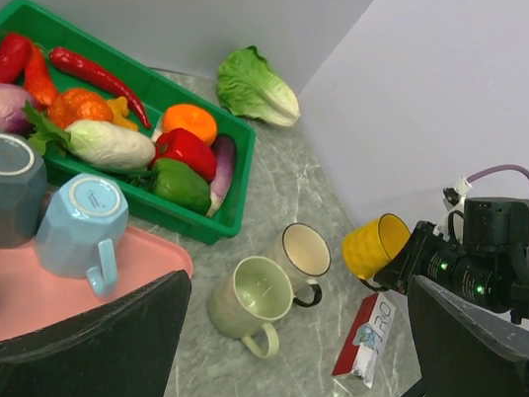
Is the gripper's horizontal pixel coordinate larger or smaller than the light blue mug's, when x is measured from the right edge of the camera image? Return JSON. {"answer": "smaller"}
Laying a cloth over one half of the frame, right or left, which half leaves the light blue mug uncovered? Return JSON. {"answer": "right"}
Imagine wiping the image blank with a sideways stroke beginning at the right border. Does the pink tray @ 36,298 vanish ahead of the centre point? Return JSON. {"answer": "no"}
